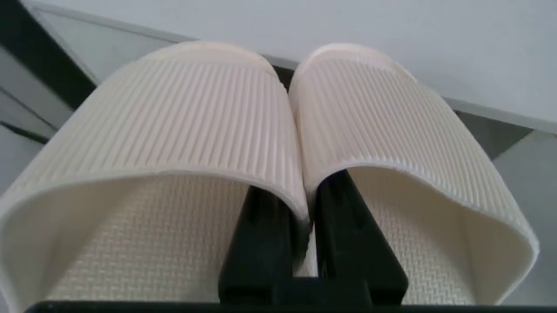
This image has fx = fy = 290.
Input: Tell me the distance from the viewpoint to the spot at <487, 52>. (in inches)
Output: About 12.2 inches.
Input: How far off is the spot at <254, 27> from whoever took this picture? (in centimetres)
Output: Somewhere near 36.7 centimetres.
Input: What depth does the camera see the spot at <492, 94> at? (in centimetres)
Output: It's 28.1 centimetres away.
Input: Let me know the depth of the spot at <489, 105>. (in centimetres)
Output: Around 27.4 centimetres.
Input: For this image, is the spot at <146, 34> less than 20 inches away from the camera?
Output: yes
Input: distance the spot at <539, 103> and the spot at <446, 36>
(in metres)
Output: I'd say 0.118 metres.
